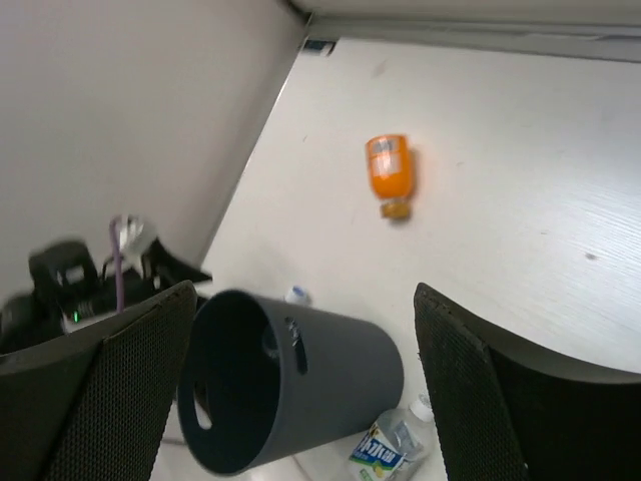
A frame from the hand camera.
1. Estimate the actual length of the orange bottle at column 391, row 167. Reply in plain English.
The maximum extent of the orange bottle at column 391, row 167 is roughly 12 centimetres.
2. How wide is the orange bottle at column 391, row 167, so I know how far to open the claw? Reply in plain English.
The orange bottle at column 391, row 167 measures 6 centimetres across.
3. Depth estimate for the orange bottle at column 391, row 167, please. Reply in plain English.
The distance between the lens and the orange bottle at column 391, row 167 is 56 centimetres.
